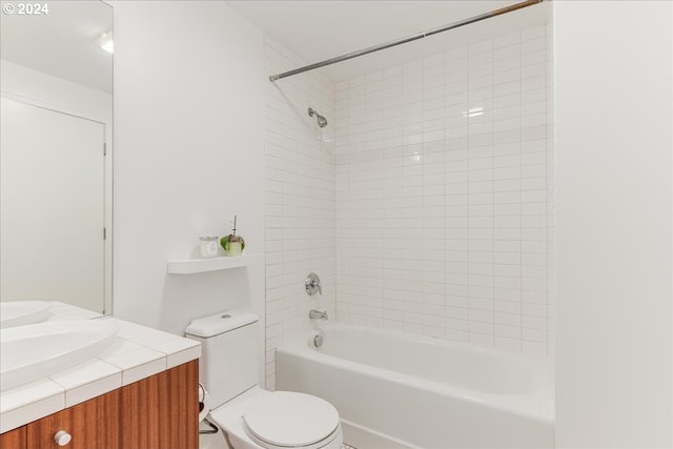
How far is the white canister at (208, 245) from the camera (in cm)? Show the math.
Edge pixels: (208, 236), (208, 257)
True size ~ 10.9 cm
Apparent size = 257 - 236 = 21 px
Focal length ~ 330 px
Depth = focal length * true size / apparent size = 330 * 10.9 / 21 = 171.3 cm
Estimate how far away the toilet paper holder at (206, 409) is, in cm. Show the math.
Edge pixels: (201, 382), (203, 435)
True size ~ 23.5 cm
Apparent size = sqrt((203 - 201)**2 + (435 - 382)**2) = 53 px
Depth = focal length * true size / apparent size = 330 * 23.5 / 53 = 146.3 cm
